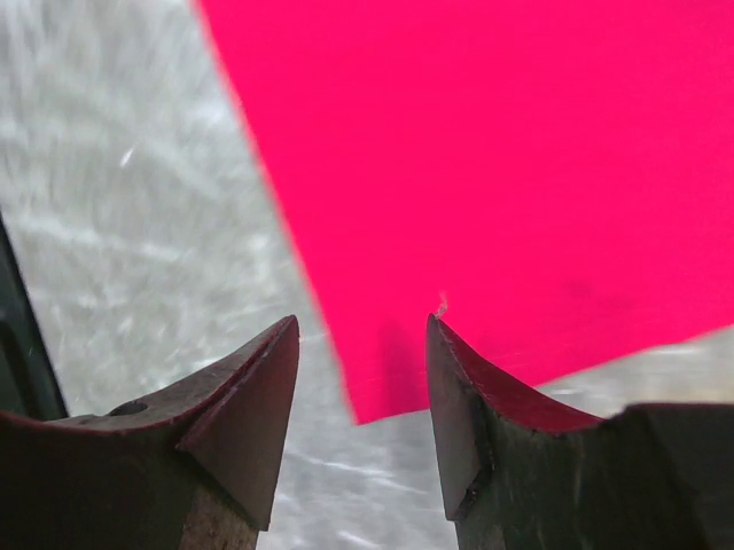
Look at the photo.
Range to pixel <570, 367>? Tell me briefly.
The depth is 241 mm.
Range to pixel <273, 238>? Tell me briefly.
The depth is 233 mm.
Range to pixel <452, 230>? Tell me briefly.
The depth is 229 mm.
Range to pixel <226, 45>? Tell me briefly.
The depth is 214 mm.
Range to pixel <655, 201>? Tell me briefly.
The depth is 222 mm.
